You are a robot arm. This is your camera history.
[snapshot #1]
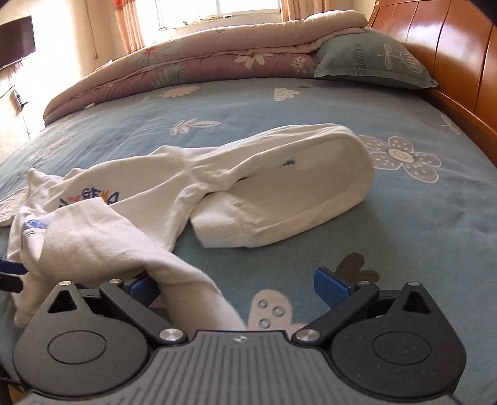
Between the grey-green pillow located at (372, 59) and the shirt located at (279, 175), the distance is 63.1 centimetres.
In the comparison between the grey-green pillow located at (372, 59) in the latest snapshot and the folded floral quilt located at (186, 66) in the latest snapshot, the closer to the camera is the grey-green pillow.
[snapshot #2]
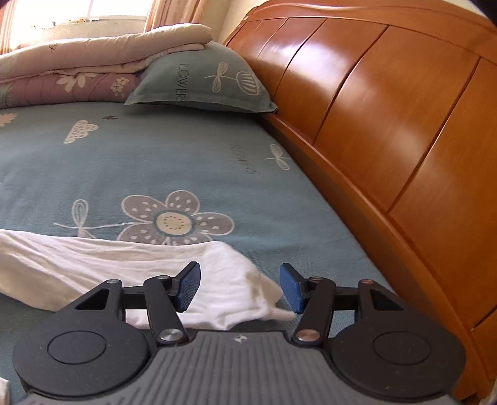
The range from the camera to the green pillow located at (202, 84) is 57.6 centimetres.
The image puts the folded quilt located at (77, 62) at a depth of 50.2 centimetres.
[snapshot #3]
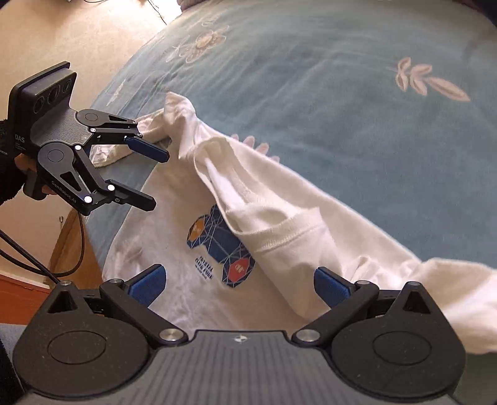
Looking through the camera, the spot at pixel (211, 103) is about 36.7 centimetres away.
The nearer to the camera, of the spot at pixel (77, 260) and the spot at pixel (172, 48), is the spot at pixel (172, 48).
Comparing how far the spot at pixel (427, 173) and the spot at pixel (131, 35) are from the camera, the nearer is the spot at pixel (427, 173).
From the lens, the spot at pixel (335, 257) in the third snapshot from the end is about 19.5 centimetres away.
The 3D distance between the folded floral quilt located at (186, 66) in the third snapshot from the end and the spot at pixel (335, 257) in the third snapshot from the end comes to 92.1 centimetres.
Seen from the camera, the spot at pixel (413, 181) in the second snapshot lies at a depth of 29.7 centimetres.
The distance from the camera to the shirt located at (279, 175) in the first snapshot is 26.6 centimetres.
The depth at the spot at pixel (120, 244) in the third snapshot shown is 36.5 centimetres.
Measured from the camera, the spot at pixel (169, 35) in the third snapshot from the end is 191.1 centimetres away.
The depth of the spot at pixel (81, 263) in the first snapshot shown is 11.7 centimetres.
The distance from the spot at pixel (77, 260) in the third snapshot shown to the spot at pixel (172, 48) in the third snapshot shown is 162.8 centimetres.
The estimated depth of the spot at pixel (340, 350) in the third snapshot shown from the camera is 4.7 centimetres.
